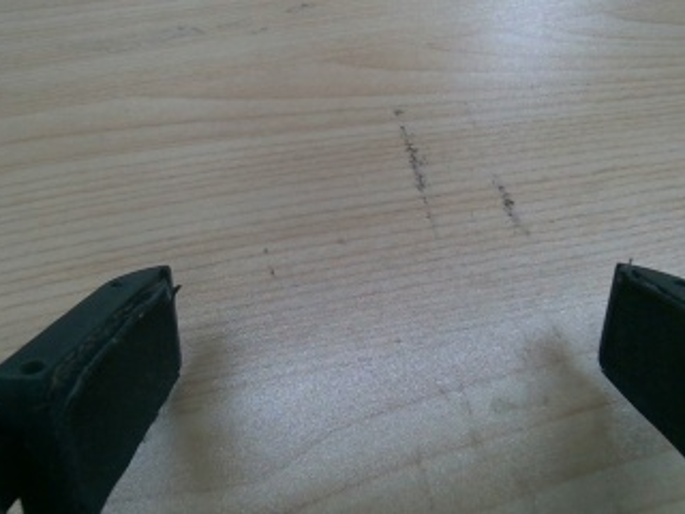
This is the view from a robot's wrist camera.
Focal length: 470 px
Distance of the point at (73, 373) relative to the point at (189, 58)? Measure in mm. No need to be exact. Just the number.
123
Distance of the point at (163, 43) relative to the point at (448, 412)? Measure in mm. No need to be exact. Just the number.
144
Distance of the point at (330, 298) relative to the point at (382, 157)? Measure in mm. No need to be exact. Just the number.
45
Is the point at (163, 43) or is the point at (330, 298) the farther one from the camera?
point at (163, 43)
Of the point at (73, 373) and the point at (189, 58), which has the smaller depth?
point at (73, 373)
Is the distance from the camera to the point at (382, 157) greater than the distance to the point at (448, 412)? Yes or no?
yes
What depth does the camera see the point at (322, 33) at? Measure in mm. No need to be exact. Just the number.
156
